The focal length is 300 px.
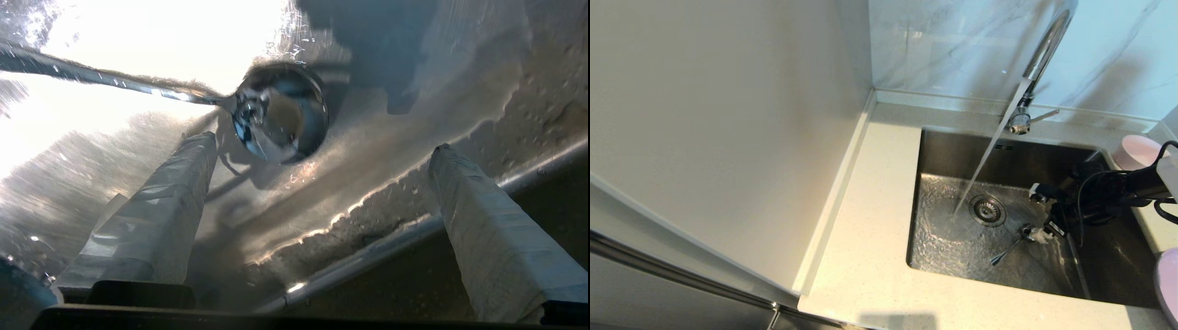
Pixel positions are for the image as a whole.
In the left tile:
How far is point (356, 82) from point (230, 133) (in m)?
0.076

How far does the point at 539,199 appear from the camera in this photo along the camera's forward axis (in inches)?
7.05

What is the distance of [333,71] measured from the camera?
0.519 ft

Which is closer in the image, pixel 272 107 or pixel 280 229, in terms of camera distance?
pixel 272 107

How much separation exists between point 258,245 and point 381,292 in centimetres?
8.9

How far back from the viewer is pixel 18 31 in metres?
0.139

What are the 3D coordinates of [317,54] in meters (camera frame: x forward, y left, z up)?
(0.154, -0.011, 0.058)

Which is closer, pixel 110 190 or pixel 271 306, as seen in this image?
pixel 110 190

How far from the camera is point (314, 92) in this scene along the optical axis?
0.152 m

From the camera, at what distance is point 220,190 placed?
0.186 metres

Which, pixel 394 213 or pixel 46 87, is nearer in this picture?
pixel 46 87

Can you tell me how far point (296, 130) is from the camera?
0.152 meters

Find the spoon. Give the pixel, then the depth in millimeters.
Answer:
[280, 114], 149 millimeters

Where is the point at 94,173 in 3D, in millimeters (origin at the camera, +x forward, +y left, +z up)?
(173, 118, -4)

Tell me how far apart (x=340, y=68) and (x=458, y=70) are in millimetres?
64

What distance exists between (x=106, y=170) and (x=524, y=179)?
0.843ft

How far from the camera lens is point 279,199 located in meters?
0.192

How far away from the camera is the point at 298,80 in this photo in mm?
150
